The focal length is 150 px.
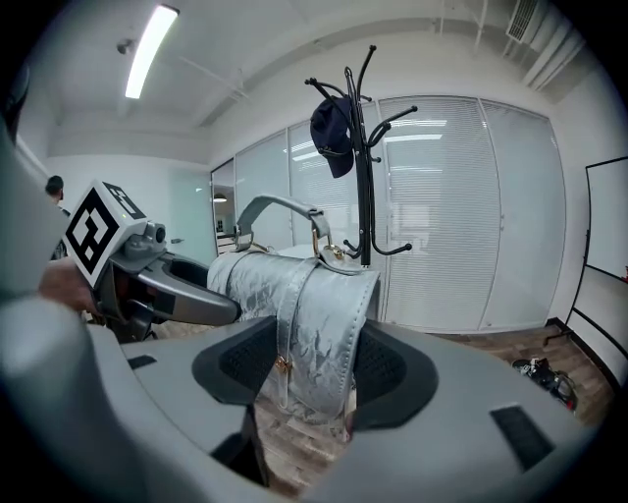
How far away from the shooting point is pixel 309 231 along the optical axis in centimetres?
165.2

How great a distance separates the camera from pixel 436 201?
3.402 ft

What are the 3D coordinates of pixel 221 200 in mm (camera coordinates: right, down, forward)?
(-1864, -916, 2577)

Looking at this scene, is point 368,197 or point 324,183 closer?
point 368,197

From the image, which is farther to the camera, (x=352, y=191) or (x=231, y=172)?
(x=231, y=172)

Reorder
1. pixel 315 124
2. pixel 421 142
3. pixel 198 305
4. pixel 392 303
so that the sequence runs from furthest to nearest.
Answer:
pixel 392 303
pixel 421 142
pixel 315 124
pixel 198 305

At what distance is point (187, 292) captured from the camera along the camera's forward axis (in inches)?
3.69

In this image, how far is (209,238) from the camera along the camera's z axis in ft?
8.842

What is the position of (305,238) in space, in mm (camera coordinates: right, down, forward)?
(-111, -102, 1687)

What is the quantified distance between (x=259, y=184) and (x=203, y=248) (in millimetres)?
1876

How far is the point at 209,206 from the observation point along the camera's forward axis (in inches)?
104.08

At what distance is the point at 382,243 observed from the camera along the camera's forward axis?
52.07 inches

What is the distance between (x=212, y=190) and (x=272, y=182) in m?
1.831

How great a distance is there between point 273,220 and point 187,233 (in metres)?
1.944

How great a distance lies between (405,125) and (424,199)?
733 mm

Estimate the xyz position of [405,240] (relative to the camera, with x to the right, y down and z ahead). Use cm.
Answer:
(81.7, -6.2, 121.6)

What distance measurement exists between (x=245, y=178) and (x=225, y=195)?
2.651 ft

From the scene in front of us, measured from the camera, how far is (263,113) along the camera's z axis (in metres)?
1.663

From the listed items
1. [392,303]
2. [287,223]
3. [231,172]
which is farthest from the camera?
[231,172]

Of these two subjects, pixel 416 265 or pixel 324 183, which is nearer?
pixel 416 265

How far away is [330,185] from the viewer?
1.455m

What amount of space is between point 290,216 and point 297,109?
1.372m

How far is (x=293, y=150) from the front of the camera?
157.9 centimetres
